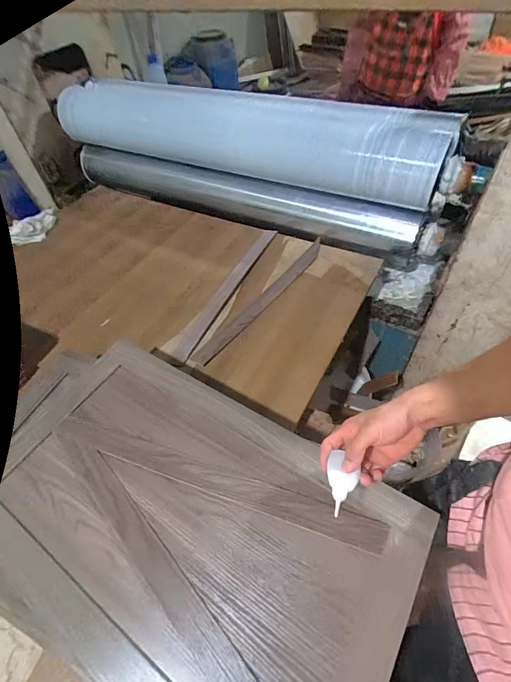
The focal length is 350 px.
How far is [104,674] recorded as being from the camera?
410 millimetres

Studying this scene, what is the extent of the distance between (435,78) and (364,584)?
167.5 centimetres

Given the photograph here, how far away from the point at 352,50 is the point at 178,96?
2.614ft

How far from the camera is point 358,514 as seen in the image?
49.4 centimetres

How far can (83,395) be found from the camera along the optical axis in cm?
66.8

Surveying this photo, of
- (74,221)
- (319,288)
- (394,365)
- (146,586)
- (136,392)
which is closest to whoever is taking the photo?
(146,586)

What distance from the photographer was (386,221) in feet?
3.193

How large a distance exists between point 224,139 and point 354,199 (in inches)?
18.82

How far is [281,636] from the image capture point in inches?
16.63

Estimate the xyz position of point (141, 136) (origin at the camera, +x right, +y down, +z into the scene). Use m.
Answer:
(-0.415, -0.743, 1.267)

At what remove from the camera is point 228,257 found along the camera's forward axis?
3.572 ft

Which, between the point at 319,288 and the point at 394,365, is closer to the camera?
the point at 319,288

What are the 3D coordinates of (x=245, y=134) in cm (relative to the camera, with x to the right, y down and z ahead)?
(-3.1, -63.4, 107.1)

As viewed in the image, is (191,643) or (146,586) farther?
(146,586)

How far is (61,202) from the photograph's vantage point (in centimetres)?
154.2

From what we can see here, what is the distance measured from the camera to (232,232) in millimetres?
1120

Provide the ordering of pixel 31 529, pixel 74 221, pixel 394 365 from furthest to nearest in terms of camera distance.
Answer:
pixel 74 221, pixel 394 365, pixel 31 529

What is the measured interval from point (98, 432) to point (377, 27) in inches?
67.64

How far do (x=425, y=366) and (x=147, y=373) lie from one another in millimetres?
795

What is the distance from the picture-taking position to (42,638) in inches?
17.49

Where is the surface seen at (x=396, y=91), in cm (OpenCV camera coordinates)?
(55.3, -97.6, 136.7)

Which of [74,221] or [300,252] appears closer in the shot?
[300,252]

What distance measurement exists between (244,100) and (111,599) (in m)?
1.245
